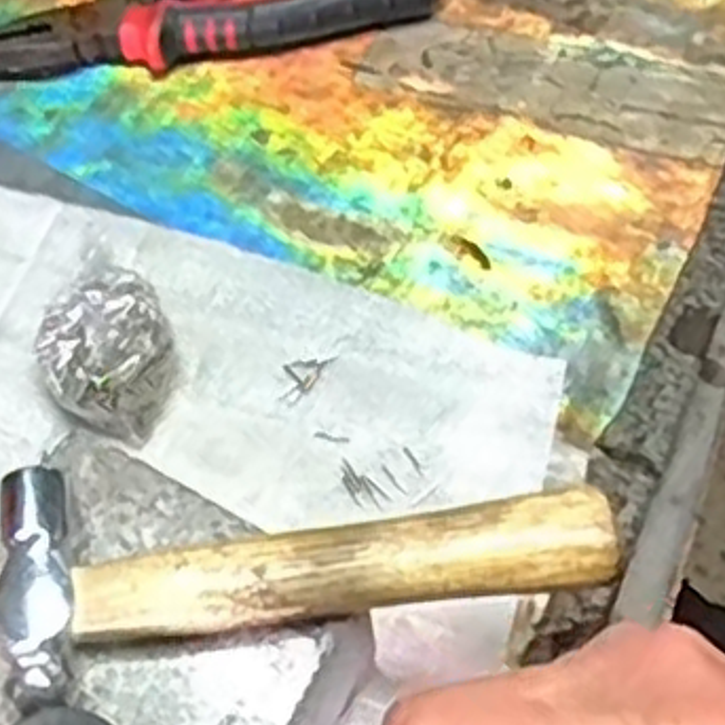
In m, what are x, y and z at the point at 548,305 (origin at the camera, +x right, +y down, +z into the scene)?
(0.065, -0.020, 0.421)

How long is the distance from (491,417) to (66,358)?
14.1cm

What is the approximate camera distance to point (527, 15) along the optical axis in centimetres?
49.6

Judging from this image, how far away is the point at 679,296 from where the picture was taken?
40.9cm

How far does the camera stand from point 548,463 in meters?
0.382

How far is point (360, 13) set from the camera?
0.481 m

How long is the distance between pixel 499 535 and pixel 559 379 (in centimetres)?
11.5

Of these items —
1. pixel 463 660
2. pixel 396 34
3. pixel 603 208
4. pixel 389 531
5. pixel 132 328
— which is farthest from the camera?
pixel 396 34

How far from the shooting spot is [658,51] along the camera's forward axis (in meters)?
0.481

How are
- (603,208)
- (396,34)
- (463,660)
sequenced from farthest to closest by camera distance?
(396,34)
(603,208)
(463,660)

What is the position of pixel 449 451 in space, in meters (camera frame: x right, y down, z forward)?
(0.028, 0.029, 0.389)

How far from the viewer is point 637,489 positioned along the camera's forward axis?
37.0 cm

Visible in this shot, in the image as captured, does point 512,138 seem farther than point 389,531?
Yes

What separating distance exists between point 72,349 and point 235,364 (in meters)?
0.056

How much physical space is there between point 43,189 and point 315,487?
17.1 cm

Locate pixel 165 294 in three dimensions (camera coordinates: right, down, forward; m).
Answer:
(-0.071, -0.024, 0.425)

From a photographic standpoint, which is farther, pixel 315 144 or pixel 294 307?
pixel 315 144

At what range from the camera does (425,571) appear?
29.1 cm

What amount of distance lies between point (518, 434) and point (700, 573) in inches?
24.53

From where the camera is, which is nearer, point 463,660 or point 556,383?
point 463,660

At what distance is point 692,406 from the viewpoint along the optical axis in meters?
0.395

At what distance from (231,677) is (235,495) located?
9.6 centimetres

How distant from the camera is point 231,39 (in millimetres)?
480
